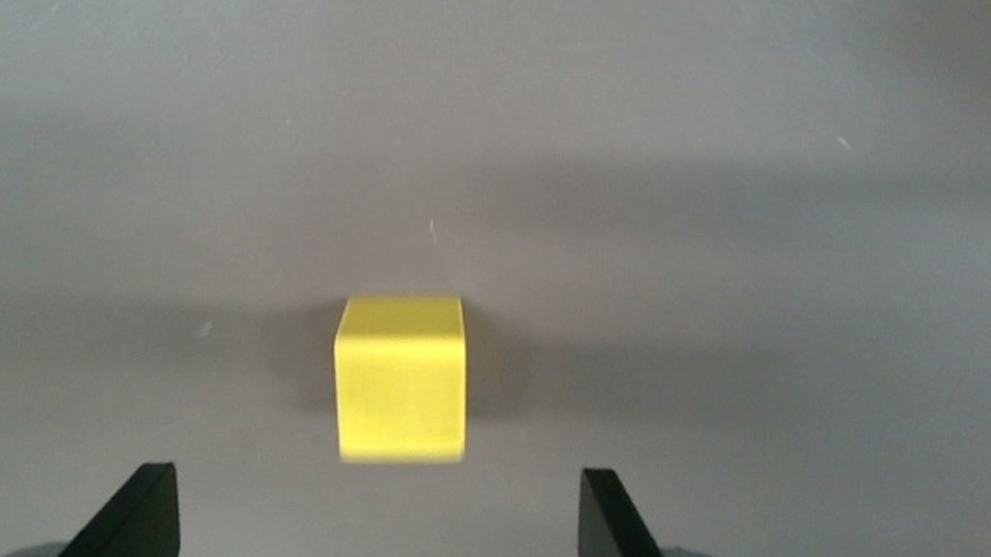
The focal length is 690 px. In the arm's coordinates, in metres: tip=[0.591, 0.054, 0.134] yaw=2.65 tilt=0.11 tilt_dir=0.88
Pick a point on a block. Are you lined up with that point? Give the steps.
Block: at (400, 347)
Going straight down, the gripper lands at: (404, 332)
Offset right in the image ≈ -0.002 m
Offset up in the image ≈ -0.003 m
Image right, in the arm's axes = (cos(yaw), sin(yaw)) = (cos(2.65), sin(2.65)) = (-0.882, 0.472)
Image up, in the arm's axes = (-sin(yaw), cos(yaw)) = (-0.472, -0.882)
Move = offset right × image right + offset up × image up = -0.002 × (-0.882, 0.472) + (-0.003) × (-0.472, -0.882) = (0.003, 0.002) m
New position = tip + move = (0.591, 0.054) + (0.003, 0.002) = (0.594, 0.056) m
Distance to move = √(0.003² + 0.002²) = 0.004 m
Lined up (within 0.02 m)? 0.004 < 0.02, so yes
